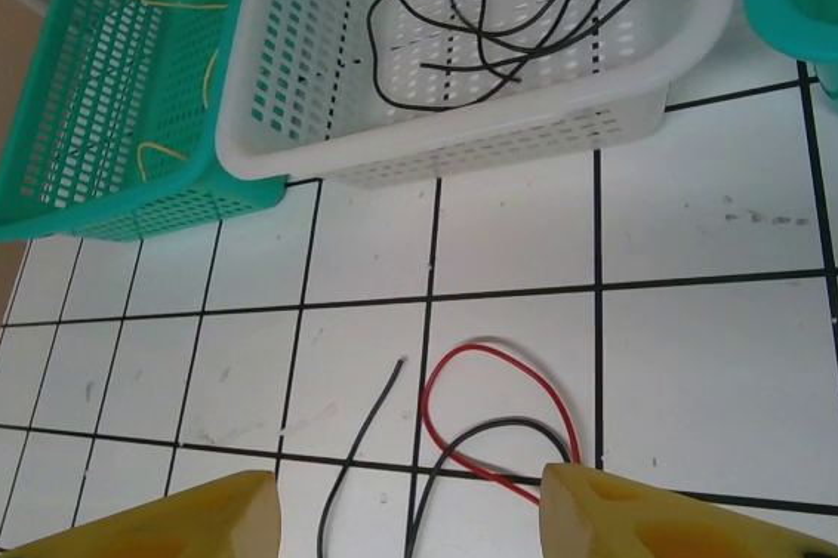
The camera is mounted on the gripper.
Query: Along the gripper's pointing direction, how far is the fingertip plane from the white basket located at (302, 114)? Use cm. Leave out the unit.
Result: 32.1
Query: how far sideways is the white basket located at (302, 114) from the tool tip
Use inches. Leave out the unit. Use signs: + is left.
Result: 2.4
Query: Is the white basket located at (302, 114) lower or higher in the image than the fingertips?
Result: higher
